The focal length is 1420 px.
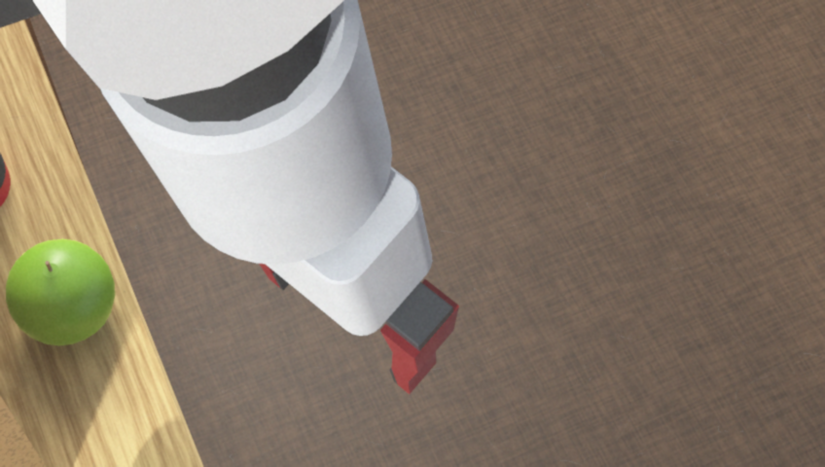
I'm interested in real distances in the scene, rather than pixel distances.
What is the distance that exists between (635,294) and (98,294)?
3.446 feet

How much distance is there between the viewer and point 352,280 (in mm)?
376

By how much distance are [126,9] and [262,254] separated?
14.7 centimetres

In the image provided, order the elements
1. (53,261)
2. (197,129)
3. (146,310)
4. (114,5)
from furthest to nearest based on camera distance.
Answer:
1. (146,310)
2. (53,261)
3. (197,129)
4. (114,5)

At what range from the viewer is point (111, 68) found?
0.24 meters

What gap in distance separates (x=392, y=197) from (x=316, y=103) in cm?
7.9

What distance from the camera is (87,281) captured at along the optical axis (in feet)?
2.88

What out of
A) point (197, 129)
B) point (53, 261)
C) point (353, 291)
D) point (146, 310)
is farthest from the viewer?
point (146, 310)

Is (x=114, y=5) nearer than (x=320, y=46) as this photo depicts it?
Yes

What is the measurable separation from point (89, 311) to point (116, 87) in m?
0.66

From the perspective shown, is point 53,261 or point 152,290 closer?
point 53,261

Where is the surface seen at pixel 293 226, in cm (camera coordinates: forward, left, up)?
(35.1, 3.0, 0.2)

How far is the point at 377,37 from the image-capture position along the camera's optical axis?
1999 millimetres

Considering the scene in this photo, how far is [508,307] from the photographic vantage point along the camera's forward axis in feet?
5.92

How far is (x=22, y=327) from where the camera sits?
0.88 metres

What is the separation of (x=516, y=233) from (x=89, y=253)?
1022 millimetres

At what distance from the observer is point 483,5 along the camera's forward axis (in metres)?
2.03

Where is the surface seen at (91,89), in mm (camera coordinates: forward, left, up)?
(1950, 440, 198)

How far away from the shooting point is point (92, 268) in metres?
0.88

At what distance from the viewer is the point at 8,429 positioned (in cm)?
76.3

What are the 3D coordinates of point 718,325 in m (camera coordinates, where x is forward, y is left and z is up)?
(1.797, -0.387, -0.116)

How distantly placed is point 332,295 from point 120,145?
156.9 centimetres

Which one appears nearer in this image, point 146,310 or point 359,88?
point 359,88
